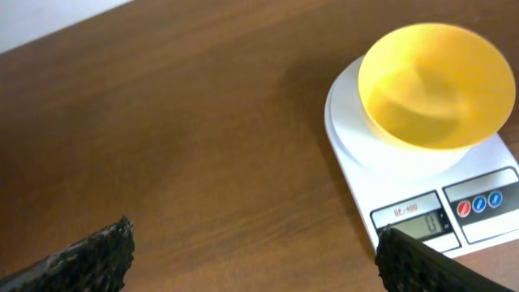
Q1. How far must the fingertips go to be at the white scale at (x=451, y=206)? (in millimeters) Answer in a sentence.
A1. Measured from the fingertips, the white scale at (x=451, y=206) is 242 mm away.

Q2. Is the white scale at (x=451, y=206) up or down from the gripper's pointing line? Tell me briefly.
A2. Move down.

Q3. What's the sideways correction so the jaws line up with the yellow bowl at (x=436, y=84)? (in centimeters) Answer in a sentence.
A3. The side-to-side move that centers the gripper on the yellow bowl at (x=436, y=84) is 17.7 cm to the right.

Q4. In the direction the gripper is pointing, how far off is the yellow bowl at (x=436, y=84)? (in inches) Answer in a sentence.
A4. Only counting the approach direction, the yellow bowl at (x=436, y=84) is forward of the fingertip plane by 7.5 in.

